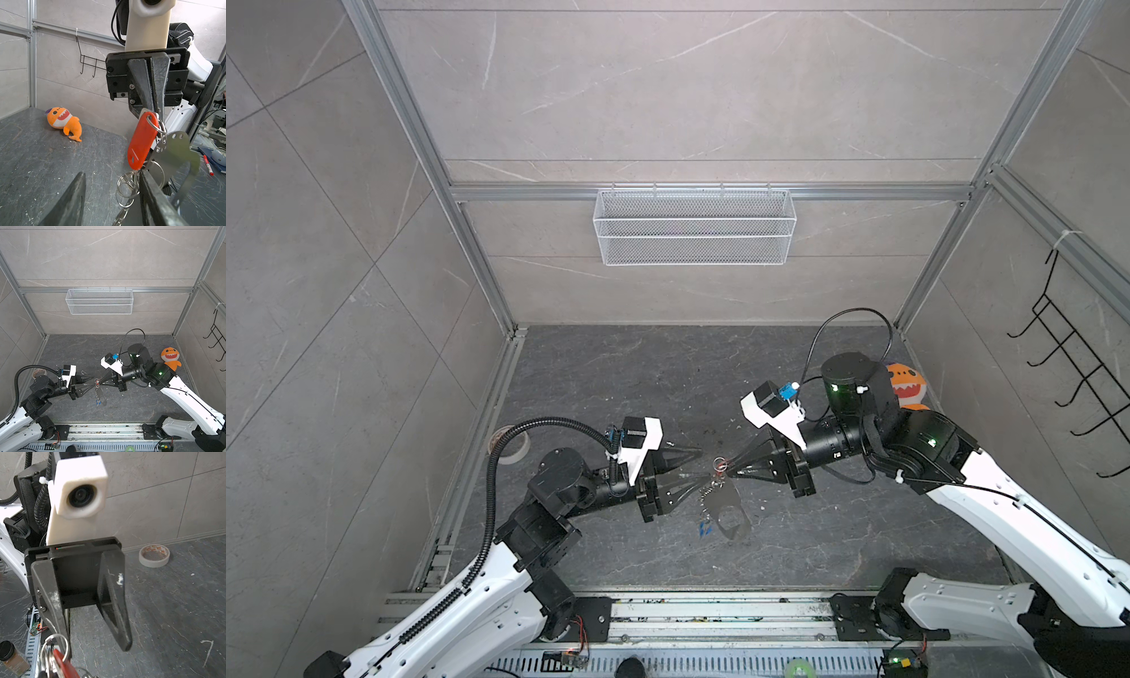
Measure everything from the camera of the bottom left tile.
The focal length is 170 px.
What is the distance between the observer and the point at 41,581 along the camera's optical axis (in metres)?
0.14

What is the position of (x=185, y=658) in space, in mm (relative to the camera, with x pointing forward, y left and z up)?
(456, -152, -200)

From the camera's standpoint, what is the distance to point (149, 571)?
652 millimetres

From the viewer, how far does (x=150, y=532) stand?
80.3 cm

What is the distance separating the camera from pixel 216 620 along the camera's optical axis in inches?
20.78

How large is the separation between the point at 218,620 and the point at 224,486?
441mm

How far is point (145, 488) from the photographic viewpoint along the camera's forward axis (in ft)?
2.26

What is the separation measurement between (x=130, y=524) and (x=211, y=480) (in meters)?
0.26

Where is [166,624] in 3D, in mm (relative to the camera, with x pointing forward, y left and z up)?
(516, -126, -148)

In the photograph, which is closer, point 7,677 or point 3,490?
point 7,677

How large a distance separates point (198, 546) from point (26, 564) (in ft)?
2.18

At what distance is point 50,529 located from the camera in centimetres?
15.5

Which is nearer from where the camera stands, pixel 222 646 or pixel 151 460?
pixel 222 646

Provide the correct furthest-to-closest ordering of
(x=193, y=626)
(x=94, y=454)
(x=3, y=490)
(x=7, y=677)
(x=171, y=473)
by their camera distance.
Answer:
(x=171, y=473) > (x=3, y=490) > (x=193, y=626) > (x=7, y=677) > (x=94, y=454)

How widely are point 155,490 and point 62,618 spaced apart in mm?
655

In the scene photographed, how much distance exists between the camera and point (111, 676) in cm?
41.3

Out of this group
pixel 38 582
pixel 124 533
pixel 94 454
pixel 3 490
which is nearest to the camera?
pixel 94 454

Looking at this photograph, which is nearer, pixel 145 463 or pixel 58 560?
pixel 58 560

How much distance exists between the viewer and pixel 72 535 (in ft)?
0.57

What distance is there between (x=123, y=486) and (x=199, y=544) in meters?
0.32

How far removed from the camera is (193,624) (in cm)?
51.7

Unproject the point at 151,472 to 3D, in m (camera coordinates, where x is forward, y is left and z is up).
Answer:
(0.661, -0.105, 0.276)

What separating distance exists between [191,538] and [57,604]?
702 mm
